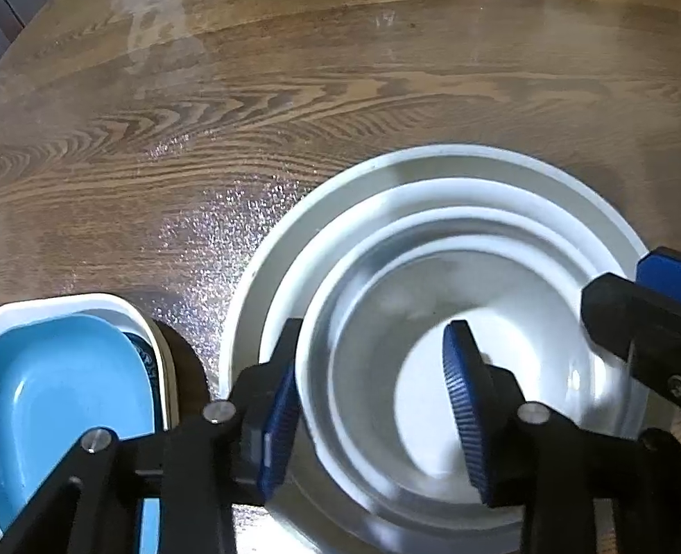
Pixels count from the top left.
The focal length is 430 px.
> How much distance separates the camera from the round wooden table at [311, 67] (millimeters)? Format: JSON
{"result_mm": 234}
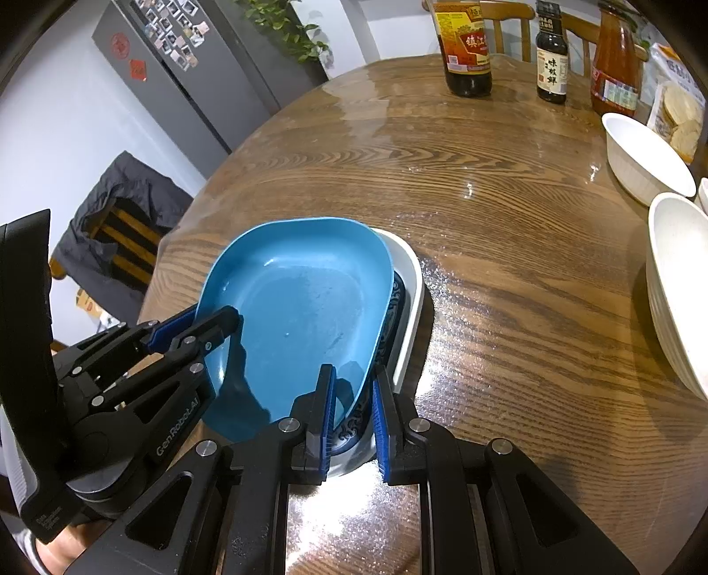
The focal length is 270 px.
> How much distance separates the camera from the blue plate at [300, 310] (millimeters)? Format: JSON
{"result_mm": 158}
